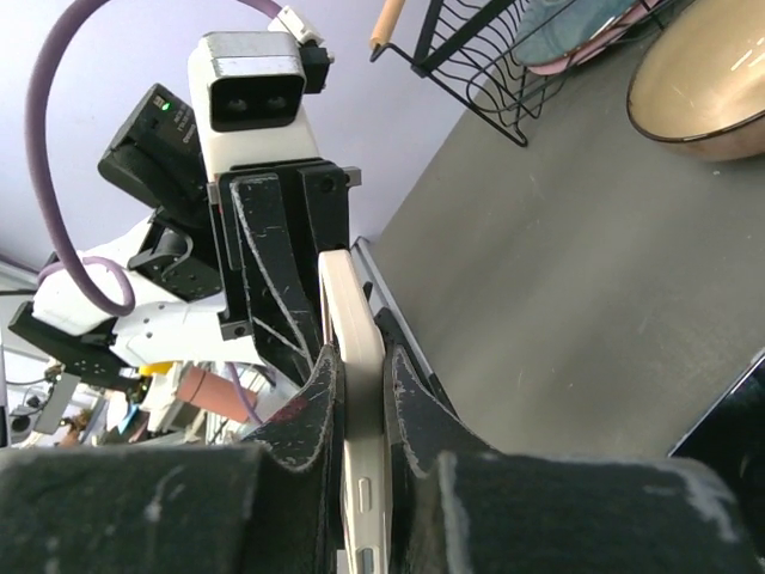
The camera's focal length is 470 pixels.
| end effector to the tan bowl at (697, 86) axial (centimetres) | 25.4 |
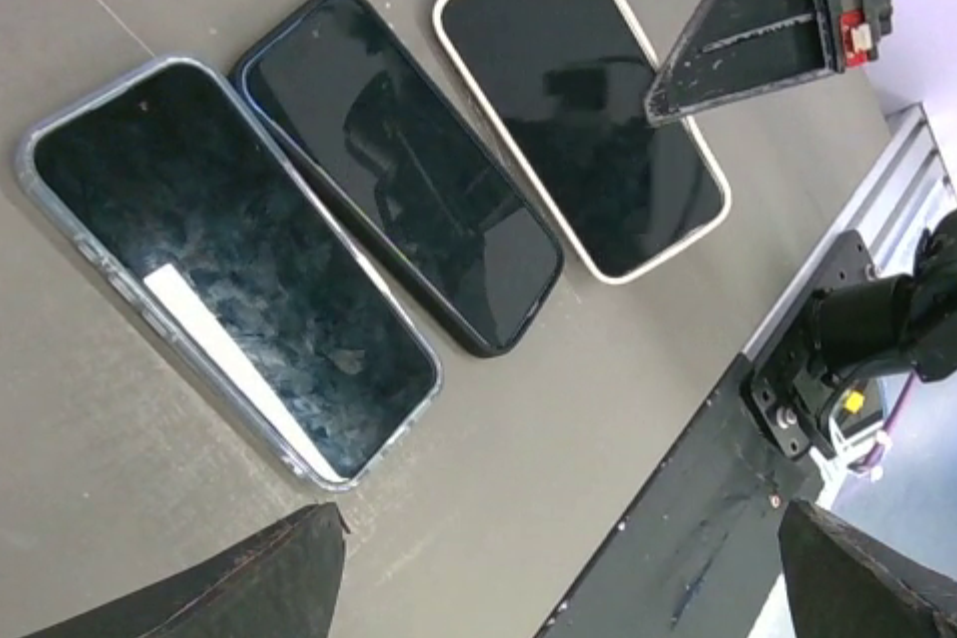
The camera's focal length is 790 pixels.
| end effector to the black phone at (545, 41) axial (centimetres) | 29.4 |
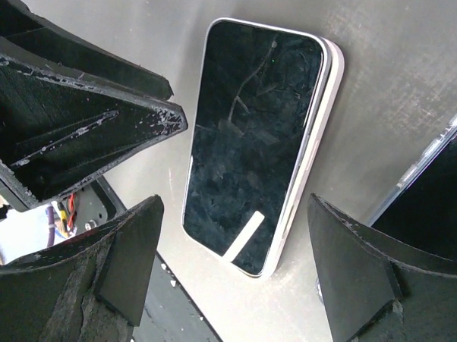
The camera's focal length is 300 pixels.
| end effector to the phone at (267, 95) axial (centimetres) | 4.4 |
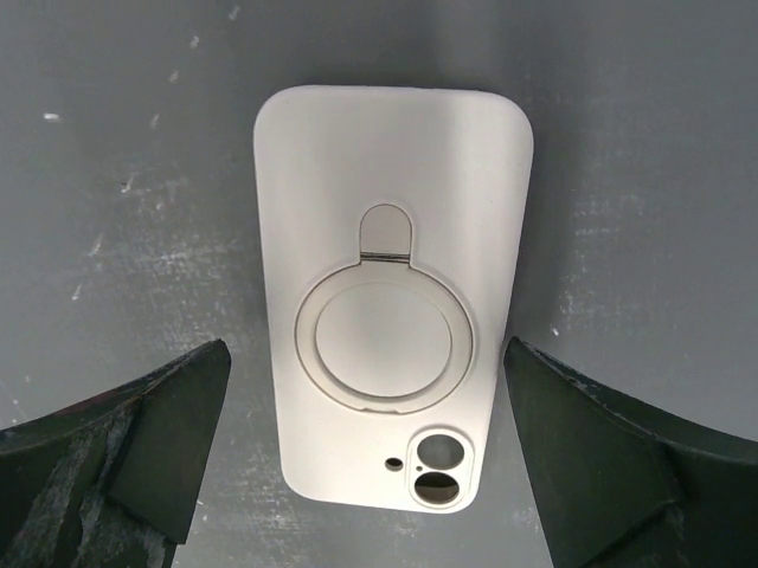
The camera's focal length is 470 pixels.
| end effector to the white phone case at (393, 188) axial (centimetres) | 2.4 |
